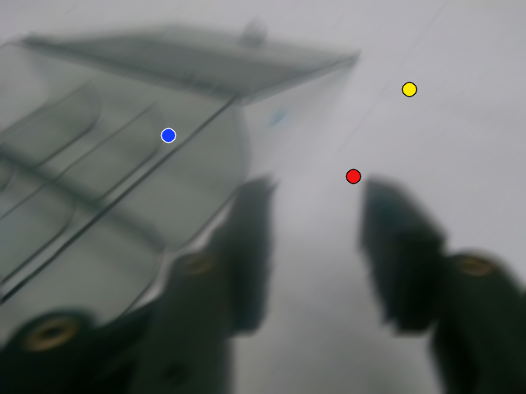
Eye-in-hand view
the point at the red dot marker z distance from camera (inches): 6.7
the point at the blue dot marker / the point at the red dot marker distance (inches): 4.1
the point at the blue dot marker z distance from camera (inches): 7.9
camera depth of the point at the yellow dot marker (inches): 8.3
